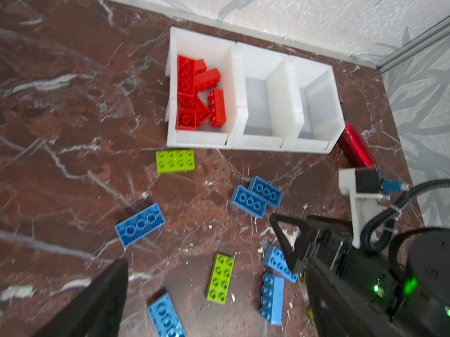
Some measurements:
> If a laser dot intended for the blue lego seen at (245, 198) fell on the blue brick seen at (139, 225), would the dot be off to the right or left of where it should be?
Left.
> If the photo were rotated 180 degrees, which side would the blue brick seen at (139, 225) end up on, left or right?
Right.
